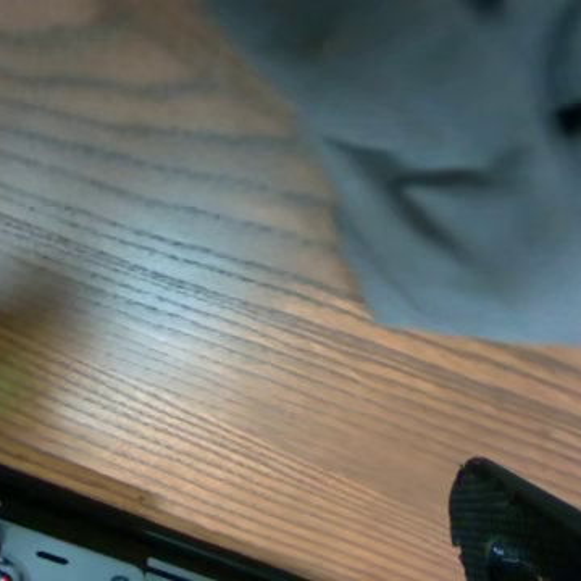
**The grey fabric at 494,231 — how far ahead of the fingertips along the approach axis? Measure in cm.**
9.8 centimetres

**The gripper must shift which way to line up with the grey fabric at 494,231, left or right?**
right

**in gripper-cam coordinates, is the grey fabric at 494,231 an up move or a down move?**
up

